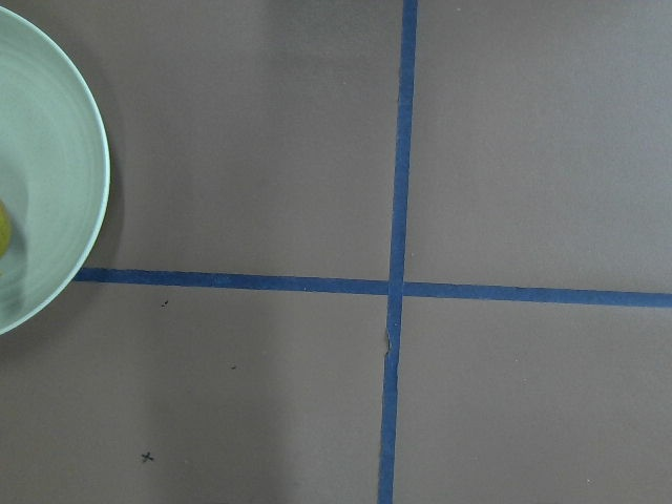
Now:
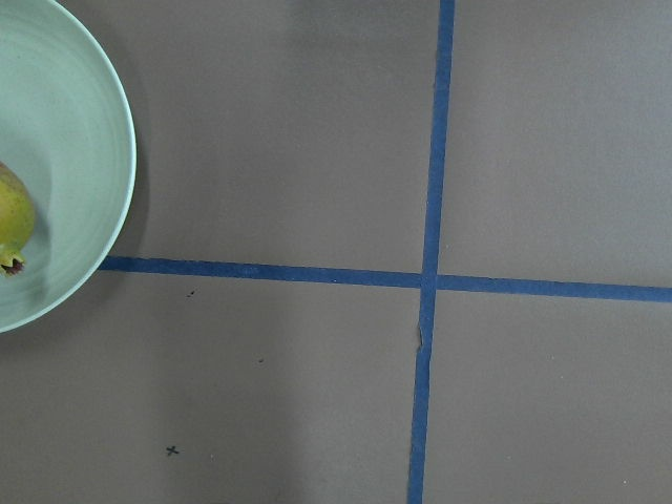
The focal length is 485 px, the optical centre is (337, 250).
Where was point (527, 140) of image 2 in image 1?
[487, 152]
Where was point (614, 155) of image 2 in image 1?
[571, 166]
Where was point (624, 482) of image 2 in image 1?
[587, 480]
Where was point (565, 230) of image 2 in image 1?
[525, 237]
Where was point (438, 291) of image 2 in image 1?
[404, 297]
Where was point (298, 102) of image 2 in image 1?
[268, 117]
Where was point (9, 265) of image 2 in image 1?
out of view
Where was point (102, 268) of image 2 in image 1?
[77, 279]
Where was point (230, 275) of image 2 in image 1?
[203, 285]
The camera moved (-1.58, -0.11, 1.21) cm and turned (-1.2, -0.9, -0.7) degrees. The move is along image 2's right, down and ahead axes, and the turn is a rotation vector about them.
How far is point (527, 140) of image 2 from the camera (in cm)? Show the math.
Same point in image 1: (487, 152)
Lens distortion: small
Corrected for the turn = (487, 152) rotated by (1.2, 0.9, 0.7) degrees = (497, 143)
Disparity in x = 497 - 527 = -30 px
Pixels from centre = 497 - 337 = 160 px
Depth = (focal length * move right - pixels from centre * move ahead) / disparity = (485 * (-1.58) - 160 * 1.21) / (-30) = (-766.3 - 193.6) / (-30) = -959.9 / (-30) = 32.0 cm
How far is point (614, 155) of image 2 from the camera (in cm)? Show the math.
Same point in image 1: (571, 166)
Lens distortion: small
Corrected for the turn = (571, 166) rotated by (1.2, 0.9, 0.7) degrees = (582, 158)
Disparity in x = 582 - 614 = -32 px
Pixels from centre = 582 - 337 = 245 px
Depth = (focal length * move right - pixels from centre * move ahead) / disparity = (485 * (-1.58) - 245 * 1.21) / (-32) = (-766.3 - 296.45) / (-32) = -1062.75 / (-32) = 33.2 cm
